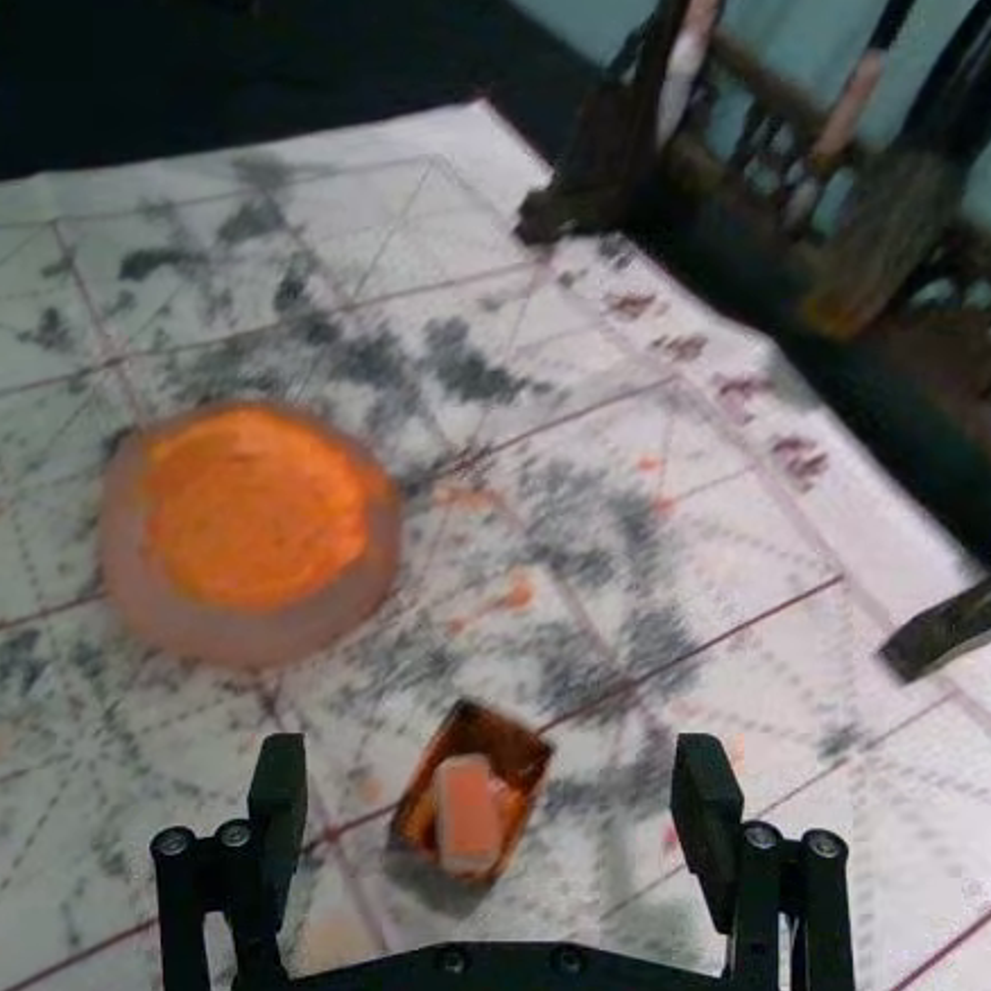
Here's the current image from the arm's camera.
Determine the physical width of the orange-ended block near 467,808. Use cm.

1.2 cm

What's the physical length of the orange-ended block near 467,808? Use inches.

0.9 in

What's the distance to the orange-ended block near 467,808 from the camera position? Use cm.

17.8 cm

